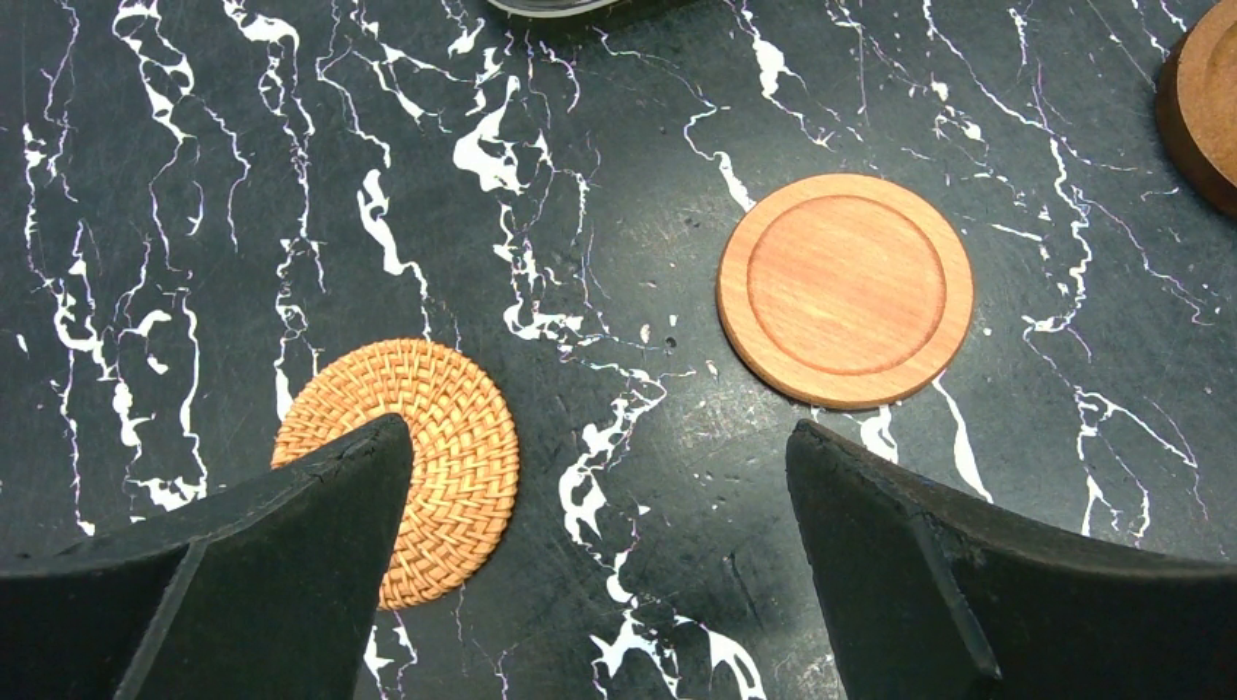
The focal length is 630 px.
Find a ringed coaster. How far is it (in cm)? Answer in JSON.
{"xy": [843, 276], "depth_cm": 22.8}
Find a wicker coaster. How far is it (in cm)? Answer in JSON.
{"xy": [406, 378], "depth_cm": 24.0}
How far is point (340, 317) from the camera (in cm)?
25.7
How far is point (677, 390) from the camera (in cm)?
23.2
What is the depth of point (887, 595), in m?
0.097
